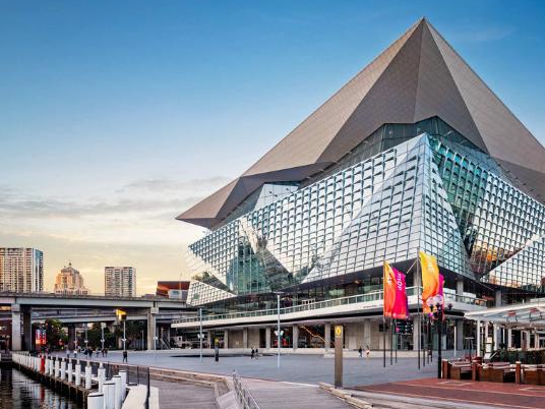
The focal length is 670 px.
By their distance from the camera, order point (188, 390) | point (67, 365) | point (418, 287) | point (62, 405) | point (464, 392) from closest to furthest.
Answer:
1. point (464, 392)
2. point (188, 390)
3. point (62, 405)
4. point (67, 365)
5. point (418, 287)

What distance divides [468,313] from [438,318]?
8864 millimetres

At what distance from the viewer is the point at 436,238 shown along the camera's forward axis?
2972 inches

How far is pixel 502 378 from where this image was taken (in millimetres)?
29846

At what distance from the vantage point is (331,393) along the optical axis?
2476cm

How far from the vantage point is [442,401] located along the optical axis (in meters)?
22.0

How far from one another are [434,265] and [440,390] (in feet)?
57.1

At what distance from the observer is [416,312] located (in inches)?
2921

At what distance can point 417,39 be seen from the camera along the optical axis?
259 ft

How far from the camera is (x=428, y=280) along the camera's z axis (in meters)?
43.2

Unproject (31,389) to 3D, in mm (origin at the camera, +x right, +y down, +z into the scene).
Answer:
(-18971, 14513, 53157)

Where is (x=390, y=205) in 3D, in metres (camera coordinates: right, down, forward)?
(13.89, 0.06, 78.10)

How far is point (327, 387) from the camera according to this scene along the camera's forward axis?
26041 mm

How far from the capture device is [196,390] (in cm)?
3328

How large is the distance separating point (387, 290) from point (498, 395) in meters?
23.6

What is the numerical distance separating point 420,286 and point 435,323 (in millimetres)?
8428

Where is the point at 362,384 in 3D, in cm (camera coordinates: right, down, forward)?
(408, 813, 3021)

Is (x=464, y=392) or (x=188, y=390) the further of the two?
(x=188, y=390)

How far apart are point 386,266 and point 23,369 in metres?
48.0

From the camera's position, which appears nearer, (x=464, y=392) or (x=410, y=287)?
(x=464, y=392)

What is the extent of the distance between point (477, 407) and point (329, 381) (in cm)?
1291

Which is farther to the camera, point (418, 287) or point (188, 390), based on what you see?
point (418, 287)

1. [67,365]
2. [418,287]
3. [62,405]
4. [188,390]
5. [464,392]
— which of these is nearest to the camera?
[464,392]
